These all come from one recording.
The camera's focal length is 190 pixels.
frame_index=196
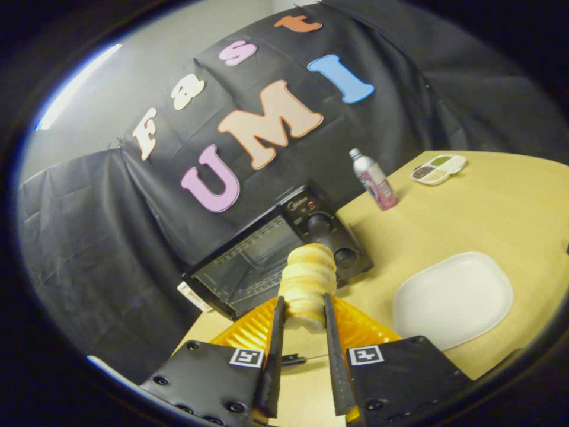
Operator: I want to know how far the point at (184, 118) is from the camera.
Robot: 30.1 inches
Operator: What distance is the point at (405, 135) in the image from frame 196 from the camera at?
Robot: 23.1 inches
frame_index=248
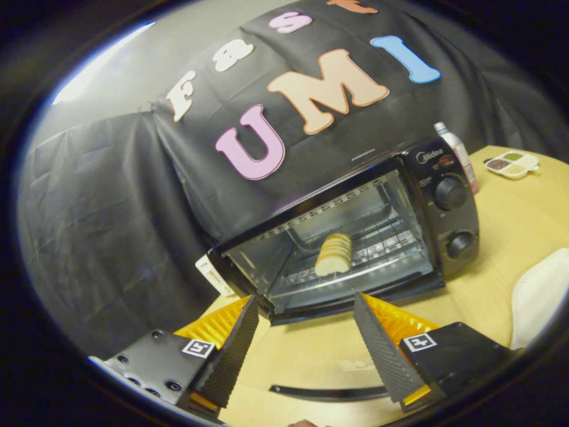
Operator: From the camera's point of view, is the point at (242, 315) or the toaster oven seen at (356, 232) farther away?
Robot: the toaster oven seen at (356, 232)
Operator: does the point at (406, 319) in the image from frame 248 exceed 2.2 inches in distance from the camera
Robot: yes
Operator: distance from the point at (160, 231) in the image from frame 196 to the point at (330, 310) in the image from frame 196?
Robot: 43.7 inches
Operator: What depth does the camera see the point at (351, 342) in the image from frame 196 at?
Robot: 2.8 inches
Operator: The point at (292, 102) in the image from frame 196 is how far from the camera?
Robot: 25.3 inches
